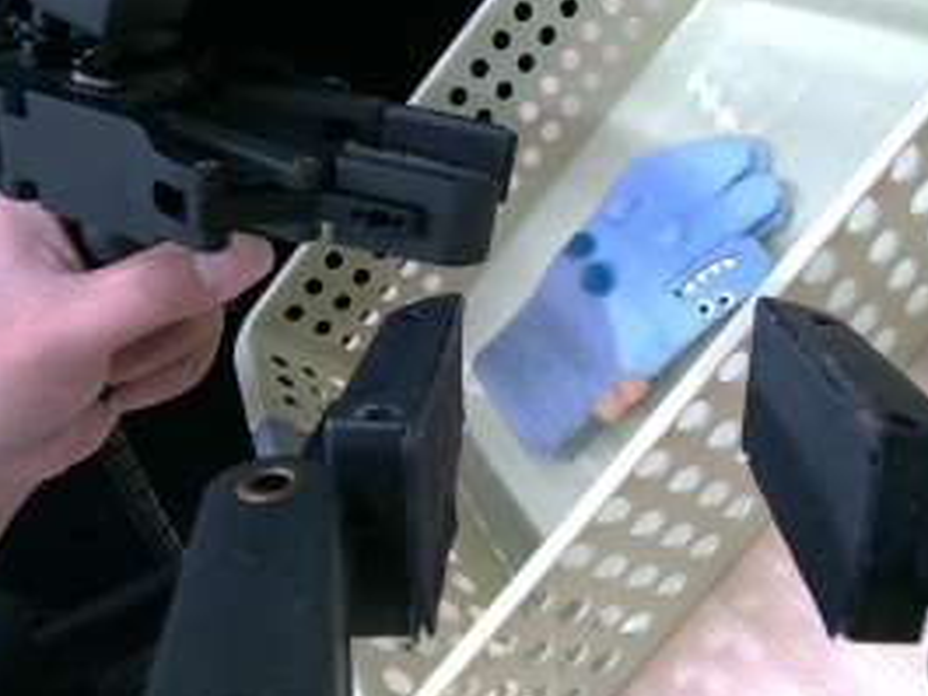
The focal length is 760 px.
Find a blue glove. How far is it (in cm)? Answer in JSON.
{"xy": [660, 267], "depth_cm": 26.9}
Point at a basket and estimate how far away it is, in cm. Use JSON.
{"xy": [912, 26], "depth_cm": 27.1}
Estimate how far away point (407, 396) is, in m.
0.078
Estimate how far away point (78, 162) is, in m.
0.179
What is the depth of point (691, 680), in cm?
22.2
